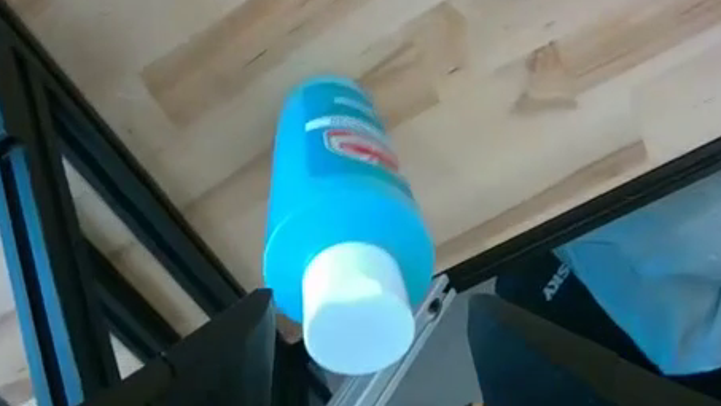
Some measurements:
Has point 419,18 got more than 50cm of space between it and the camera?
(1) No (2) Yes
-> 1
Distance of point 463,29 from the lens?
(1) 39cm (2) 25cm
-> 2
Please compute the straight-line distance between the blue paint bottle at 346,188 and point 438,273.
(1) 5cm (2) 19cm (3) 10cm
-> 2
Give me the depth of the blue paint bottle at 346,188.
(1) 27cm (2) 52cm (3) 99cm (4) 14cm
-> 4
